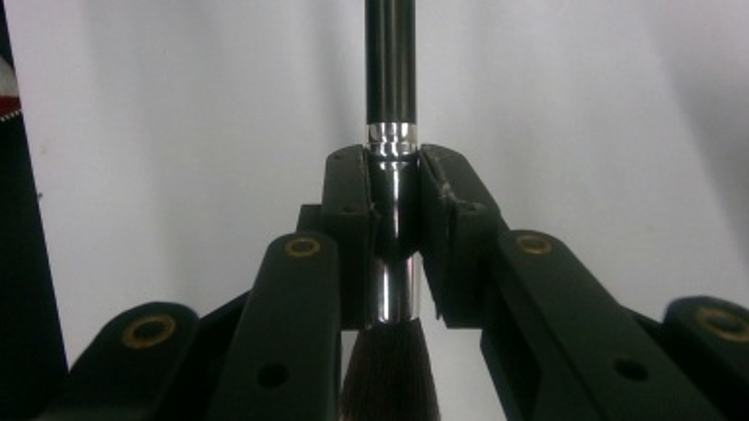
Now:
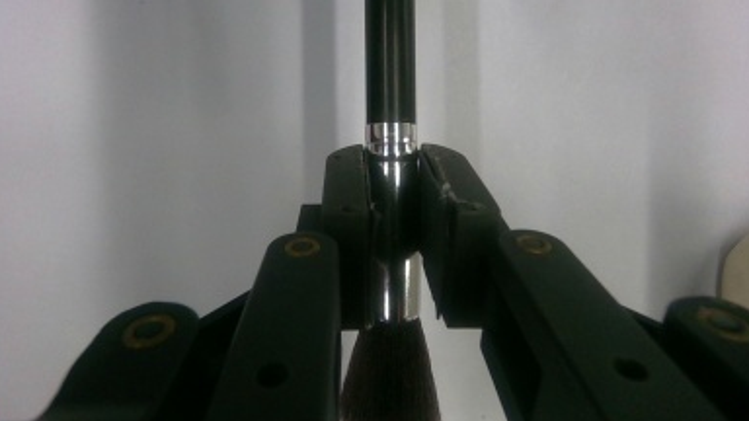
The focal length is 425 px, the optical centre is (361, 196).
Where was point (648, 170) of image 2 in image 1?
[664, 68]
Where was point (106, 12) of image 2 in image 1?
[138, 67]
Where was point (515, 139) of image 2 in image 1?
[514, 74]
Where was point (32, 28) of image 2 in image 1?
[85, 95]
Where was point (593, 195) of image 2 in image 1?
[614, 107]
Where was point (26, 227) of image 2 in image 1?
[94, 259]
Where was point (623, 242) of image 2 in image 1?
[664, 145]
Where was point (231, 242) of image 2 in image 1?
[269, 233]
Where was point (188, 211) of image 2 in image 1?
[226, 213]
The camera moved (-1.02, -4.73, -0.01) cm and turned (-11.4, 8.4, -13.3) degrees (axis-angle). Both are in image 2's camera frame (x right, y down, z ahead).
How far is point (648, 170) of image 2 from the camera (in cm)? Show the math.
In image 1: (664, 68)
Lens distortion: small
Without the rotation = (664, 68) rotated by (11.4, -8.4, 13.3) degrees = (623, 53)
Shift in y = 53 - 170 = -117 px
Pixels from centre = 53 - 196 = -143 px
Depth = (focal length · move down - pixels from centre · move ahead) / shift = (425 · (-4.73) - (-143) · (-0.01)) / (-117) = (-2010.25 - 1.43) / (-117) = -2011.68 / (-117) = 17.2 cm
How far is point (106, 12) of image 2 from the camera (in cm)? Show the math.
In image 1: (138, 67)
Lens distortion: small
Without the rotation = (138, 67) rotated by (11.4, -8.4, 13.3) degrees = (77, -119)
Shift in y = -119 - 12 = -131 px
Pixels from centre = -119 - 196 = -315 px
Depth = (focal length · move down - pixels from centre · move ahead) / shift = (425 · (-4.73) - (-315) · (-0.01)) / (-131) = (-2010.25 - 3.15) / (-131) = -2013.4 / (-131) = 15.4 cm
